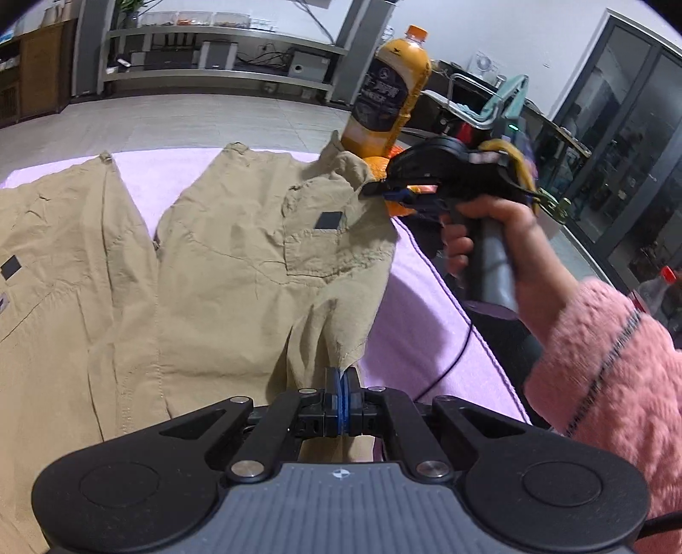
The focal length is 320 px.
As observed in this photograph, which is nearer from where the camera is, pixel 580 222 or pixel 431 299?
pixel 431 299

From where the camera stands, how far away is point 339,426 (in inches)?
3.75

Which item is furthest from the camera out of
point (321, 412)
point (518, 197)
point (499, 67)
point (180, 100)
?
point (499, 67)

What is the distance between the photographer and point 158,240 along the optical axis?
0.933 ft

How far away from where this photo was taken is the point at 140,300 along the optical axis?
0.740ft

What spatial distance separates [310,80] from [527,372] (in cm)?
222.5

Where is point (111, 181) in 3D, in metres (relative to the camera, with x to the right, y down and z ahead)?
(-0.302, -0.160, 0.312)

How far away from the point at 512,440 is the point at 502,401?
0.29m

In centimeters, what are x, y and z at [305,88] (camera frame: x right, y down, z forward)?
(-26.8, -159.1, 195.6)

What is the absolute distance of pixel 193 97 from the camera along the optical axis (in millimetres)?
1505

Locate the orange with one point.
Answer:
(380,164)

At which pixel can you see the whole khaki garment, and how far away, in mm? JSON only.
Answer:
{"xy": [239, 273], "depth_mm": 289}

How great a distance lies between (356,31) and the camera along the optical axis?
157.1 centimetres

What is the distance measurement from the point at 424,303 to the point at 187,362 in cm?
26.4

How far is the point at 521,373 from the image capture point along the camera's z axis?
0.35 meters

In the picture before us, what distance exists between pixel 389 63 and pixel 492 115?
63.40 inches

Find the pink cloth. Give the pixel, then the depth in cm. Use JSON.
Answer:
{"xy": [418, 307], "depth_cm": 35.7}

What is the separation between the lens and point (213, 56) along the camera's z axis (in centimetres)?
138.6

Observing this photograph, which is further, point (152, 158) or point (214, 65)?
point (214, 65)

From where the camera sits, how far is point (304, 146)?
4.653ft
